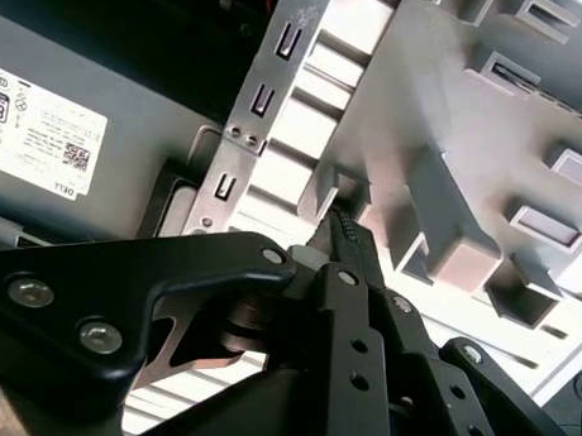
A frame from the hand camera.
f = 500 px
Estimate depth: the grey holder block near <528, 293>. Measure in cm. 40.3
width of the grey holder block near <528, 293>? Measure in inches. 1.7
